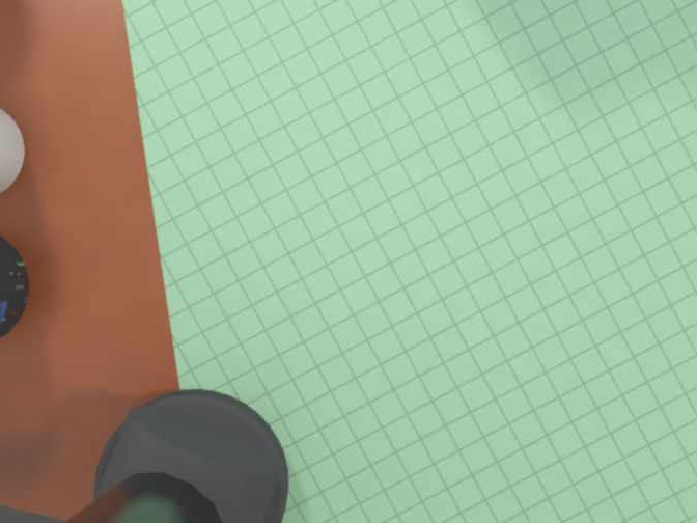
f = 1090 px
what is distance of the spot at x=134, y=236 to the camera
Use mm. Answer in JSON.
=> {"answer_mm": 744}
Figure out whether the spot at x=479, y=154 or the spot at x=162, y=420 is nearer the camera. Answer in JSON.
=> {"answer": "spot at x=162, y=420"}
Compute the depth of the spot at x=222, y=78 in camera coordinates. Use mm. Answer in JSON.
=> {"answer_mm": 742}
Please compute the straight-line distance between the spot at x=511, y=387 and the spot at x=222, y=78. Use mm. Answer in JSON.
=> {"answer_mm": 289}
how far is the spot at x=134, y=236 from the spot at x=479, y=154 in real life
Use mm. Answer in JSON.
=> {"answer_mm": 242}
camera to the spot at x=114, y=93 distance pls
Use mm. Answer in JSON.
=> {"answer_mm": 741}
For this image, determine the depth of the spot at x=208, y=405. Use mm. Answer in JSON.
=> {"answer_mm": 713}
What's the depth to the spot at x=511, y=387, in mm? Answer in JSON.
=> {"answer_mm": 751}
